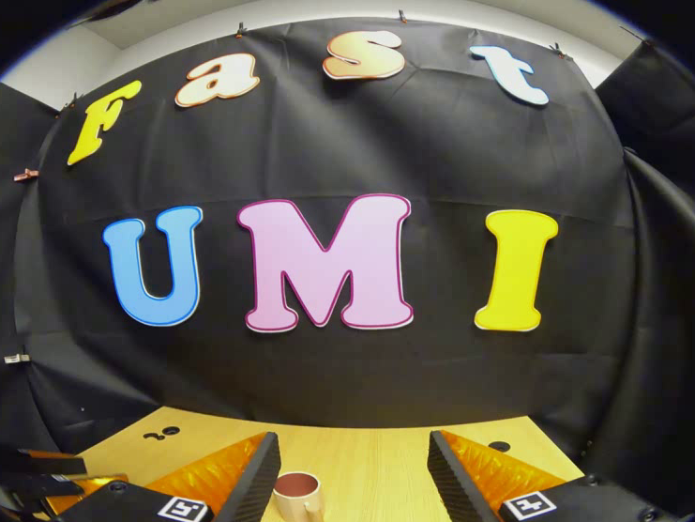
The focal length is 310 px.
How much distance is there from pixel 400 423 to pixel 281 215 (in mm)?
621

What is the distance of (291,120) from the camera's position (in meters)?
0.616

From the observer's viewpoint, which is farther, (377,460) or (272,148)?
(272,148)

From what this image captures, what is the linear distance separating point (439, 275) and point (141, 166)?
0.760 meters

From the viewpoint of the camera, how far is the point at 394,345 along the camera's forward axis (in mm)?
607

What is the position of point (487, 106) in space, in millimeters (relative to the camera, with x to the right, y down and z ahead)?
(337, -448, 594)

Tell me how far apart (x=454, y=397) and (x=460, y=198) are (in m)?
0.514

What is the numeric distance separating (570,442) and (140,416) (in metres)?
1.365

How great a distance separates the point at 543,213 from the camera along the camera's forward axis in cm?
57.6

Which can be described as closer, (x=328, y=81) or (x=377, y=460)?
(x=377, y=460)

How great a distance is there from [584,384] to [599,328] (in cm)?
18.2

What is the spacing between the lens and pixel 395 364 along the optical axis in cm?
61.0

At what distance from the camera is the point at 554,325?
567 millimetres

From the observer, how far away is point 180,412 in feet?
2.348

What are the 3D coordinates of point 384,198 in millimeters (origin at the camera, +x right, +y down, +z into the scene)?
(75, -148, 610)

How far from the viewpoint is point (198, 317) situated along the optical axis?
0.630 metres

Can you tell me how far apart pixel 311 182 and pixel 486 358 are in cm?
58.1

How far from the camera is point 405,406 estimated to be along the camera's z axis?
0.621 m

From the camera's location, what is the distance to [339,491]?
39.5cm

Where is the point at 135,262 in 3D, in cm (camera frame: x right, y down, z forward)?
(-51.6, -1.6, 60.3)
